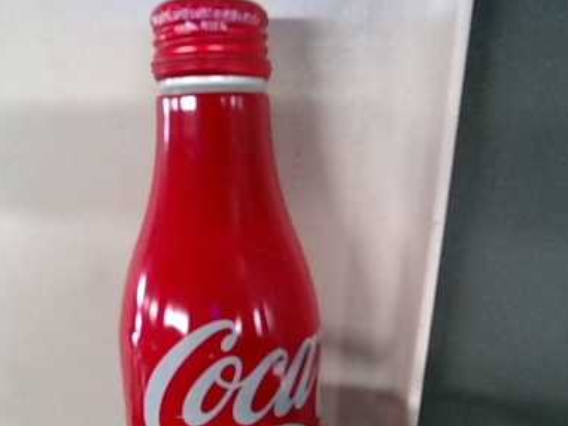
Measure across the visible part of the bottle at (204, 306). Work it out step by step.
Actual size ≈ 4.8 cm
Endpoints: (124, 306), (316, 306)
Apparent size = 316 - 124 = 192 px
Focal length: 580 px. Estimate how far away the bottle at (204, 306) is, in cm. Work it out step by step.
Depth = focal length * actual size / apparent size = 580 * 4.8 / 192 = 14.5 cm
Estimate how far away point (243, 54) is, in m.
0.135
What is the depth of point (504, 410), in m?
0.177
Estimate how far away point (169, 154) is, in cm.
13.8
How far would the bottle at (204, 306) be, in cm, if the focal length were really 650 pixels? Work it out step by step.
Depth = focal length * actual size / apparent size = 650 * 4.8 / 192 = 16.2 cm
